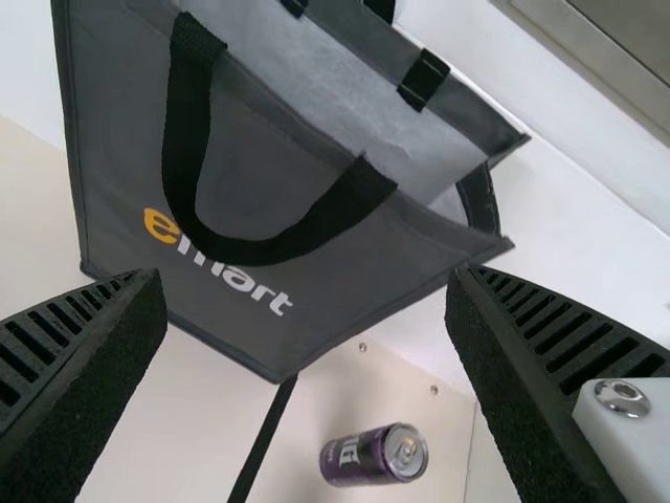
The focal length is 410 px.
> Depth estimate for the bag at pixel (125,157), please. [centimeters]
30.7 cm
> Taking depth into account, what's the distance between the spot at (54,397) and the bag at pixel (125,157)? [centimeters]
28.1 cm
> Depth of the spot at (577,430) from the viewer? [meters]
0.062 m
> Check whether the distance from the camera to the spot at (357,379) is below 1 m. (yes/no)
yes
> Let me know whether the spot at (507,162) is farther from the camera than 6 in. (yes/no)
yes
